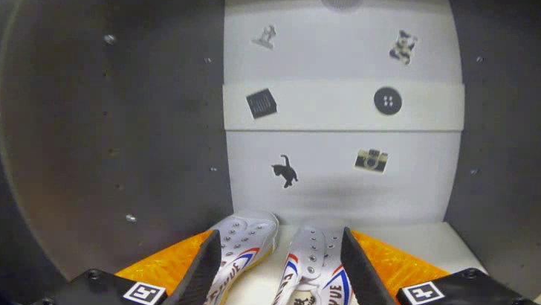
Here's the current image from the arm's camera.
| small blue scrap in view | No |
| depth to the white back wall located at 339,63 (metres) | 0.287 |
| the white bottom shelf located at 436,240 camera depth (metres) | 0.250 |
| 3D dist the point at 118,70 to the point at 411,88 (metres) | 0.324 |
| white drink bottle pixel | Not found |
